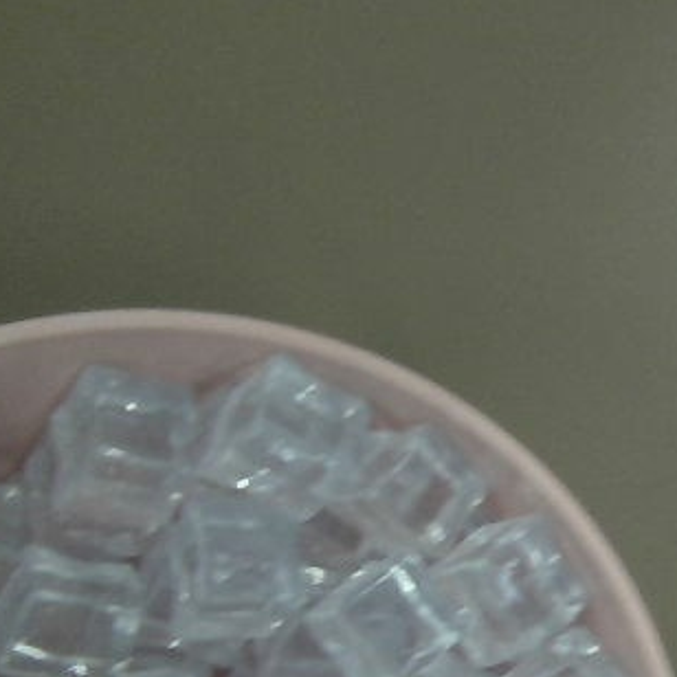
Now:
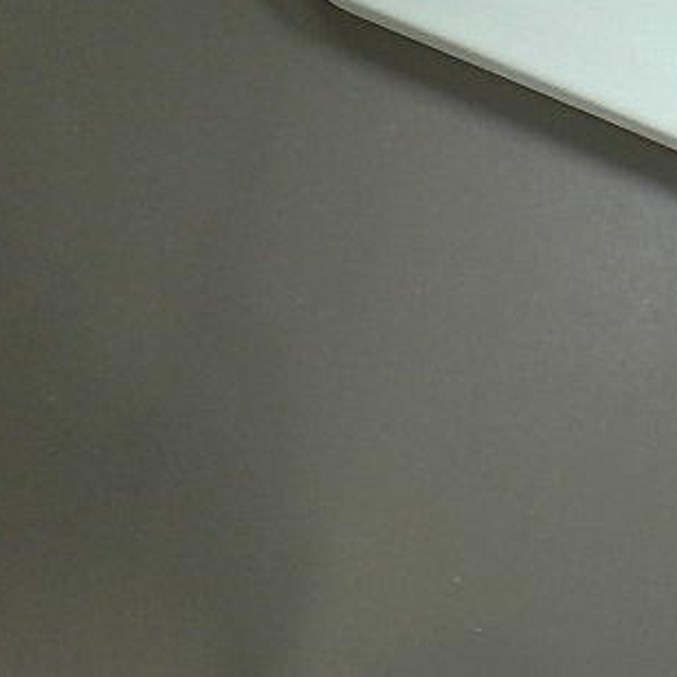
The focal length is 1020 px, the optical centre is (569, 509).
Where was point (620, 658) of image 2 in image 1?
out of view
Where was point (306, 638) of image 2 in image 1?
out of view
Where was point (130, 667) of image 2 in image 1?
out of view
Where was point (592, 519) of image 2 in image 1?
out of view
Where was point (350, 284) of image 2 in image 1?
out of view
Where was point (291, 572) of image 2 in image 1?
out of view
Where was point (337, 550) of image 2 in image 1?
out of view
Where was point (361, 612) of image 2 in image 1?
out of view
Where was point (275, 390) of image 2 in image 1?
out of view
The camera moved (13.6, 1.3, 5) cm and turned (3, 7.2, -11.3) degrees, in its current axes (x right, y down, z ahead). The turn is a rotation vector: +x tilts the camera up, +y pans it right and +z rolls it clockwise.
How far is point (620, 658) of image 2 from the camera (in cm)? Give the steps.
Match in image 1: out of view, so can't triangulate
Estimated depth ~ 31.3 cm
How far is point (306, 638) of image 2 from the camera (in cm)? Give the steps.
Match in image 1: out of view, so can't triangulate
Estimated depth ~ 28.0 cm
